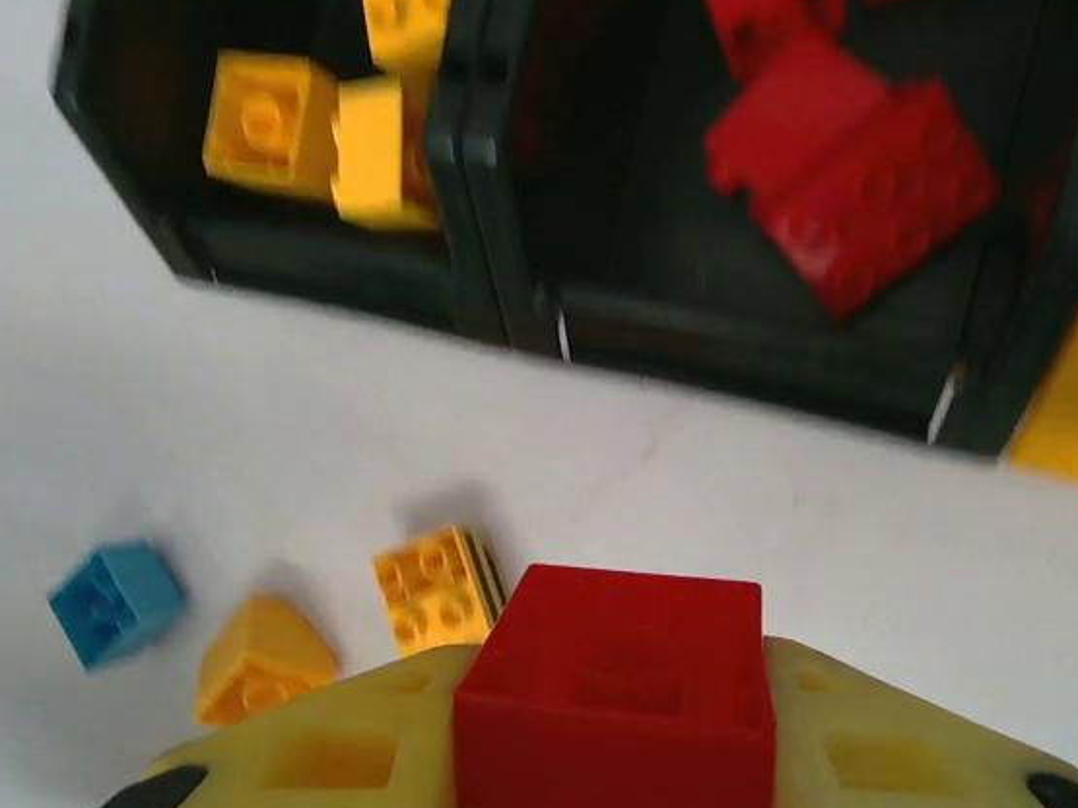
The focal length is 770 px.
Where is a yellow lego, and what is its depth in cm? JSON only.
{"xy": [267, 657], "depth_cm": 23.4}
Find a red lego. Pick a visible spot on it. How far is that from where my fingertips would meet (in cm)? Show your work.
Where the fingertips would meet: at (613, 686), depth ≈ 9.4 cm
Red lego: at (612, 696), depth ≈ 7.3 cm
Ahead = object depth - fingertip depth = 7.3 - 9.4 = -2.1 cm
Right of the fingertips ≈ 0.0 cm
Down from the fingertips ≈ -0.6 cm
Distance = √(ahead² + right² + down²) = √((-2.1)² + 0.0² + (-0.6)²) = 2.2 cm
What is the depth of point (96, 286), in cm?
29.2
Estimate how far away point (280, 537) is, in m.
0.263
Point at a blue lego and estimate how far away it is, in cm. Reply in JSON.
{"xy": [121, 599], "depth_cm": 26.7}
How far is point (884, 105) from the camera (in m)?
0.177
